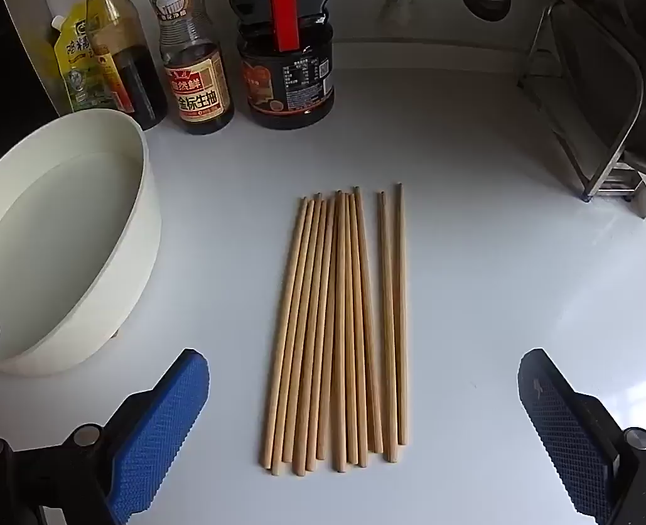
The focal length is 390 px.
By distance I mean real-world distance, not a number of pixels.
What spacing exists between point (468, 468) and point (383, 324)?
13.2 centimetres

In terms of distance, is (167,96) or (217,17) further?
(167,96)

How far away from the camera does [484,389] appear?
266 mm

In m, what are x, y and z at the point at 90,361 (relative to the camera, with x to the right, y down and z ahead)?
(-0.212, 0.089, 0.295)

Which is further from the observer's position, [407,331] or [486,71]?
[486,71]

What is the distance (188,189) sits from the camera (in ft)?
1.27

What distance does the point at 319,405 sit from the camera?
268 mm

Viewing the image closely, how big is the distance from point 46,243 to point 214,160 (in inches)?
8.28

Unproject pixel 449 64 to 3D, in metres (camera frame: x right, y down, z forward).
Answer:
(0.172, -0.278, 0.468)

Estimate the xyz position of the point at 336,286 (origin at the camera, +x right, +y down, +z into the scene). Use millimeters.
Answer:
(11, 20, 314)

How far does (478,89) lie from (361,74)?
0.16 metres

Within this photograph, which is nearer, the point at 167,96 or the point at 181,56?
the point at 181,56

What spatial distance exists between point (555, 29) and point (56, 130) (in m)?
0.62

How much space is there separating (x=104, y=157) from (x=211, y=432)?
0.33 meters

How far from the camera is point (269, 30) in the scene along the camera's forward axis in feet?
1.06

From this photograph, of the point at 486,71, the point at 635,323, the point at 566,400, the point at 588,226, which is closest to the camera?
the point at 566,400

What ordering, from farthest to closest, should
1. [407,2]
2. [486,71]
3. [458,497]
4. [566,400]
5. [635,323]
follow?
[486,71], [407,2], [635,323], [458,497], [566,400]

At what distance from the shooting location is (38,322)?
0.944ft

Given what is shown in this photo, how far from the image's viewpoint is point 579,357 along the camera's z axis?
0.881ft

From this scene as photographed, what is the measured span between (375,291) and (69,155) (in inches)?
15.73

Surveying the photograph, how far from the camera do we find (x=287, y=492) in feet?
0.78

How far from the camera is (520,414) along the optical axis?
0.828 ft

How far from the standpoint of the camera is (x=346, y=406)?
0.874ft
